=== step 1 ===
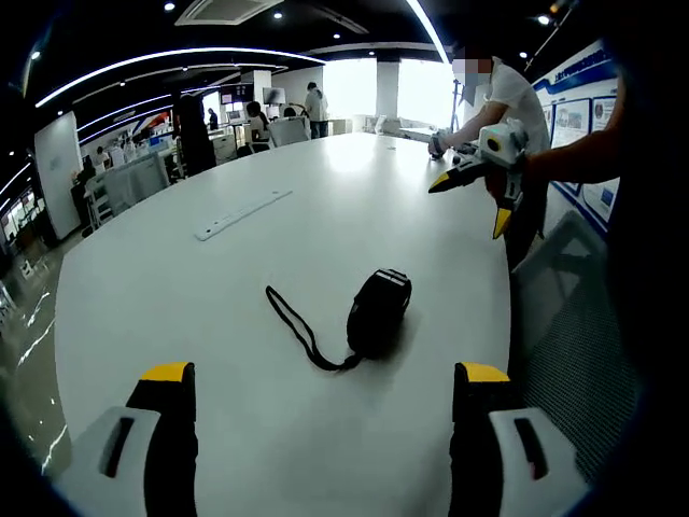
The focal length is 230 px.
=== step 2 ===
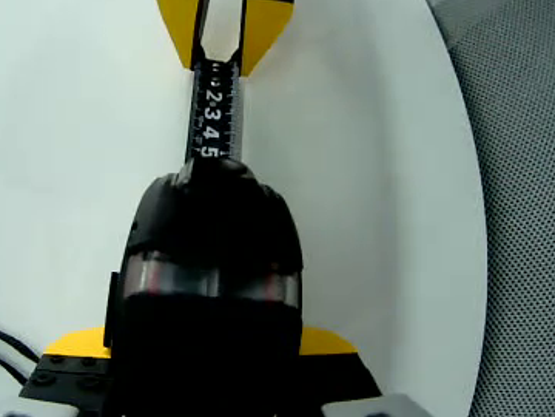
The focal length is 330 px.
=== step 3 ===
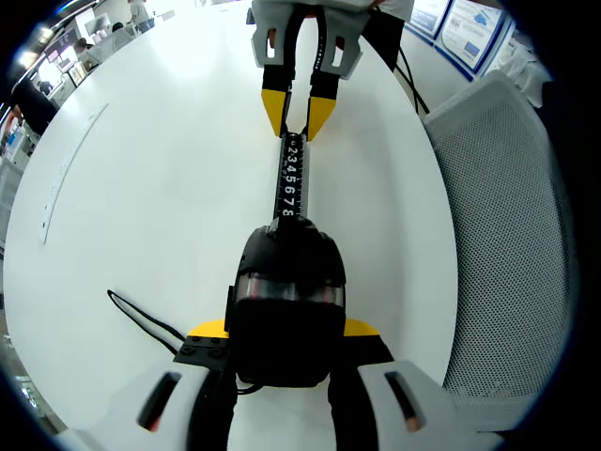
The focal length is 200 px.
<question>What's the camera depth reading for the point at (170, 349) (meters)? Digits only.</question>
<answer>0.112</answer>
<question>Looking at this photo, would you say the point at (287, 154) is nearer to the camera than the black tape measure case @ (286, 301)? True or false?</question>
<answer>false</answer>
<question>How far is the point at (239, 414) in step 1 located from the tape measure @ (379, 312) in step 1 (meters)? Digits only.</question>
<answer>0.177</answer>
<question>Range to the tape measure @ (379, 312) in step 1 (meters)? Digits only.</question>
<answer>0.206</answer>
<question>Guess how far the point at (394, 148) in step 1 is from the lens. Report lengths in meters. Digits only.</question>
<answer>1.292</answer>
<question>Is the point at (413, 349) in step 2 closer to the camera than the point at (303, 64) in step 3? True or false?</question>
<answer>true</answer>
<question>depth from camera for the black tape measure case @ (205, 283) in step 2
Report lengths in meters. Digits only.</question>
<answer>0.065</answer>
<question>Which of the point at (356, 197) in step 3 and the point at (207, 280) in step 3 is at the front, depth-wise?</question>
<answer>point at (207, 280) in step 3</answer>
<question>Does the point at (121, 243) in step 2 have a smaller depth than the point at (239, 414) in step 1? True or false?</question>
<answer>true</answer>
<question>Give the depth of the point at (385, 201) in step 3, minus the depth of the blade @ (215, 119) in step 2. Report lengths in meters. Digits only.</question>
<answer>0.024</answer>
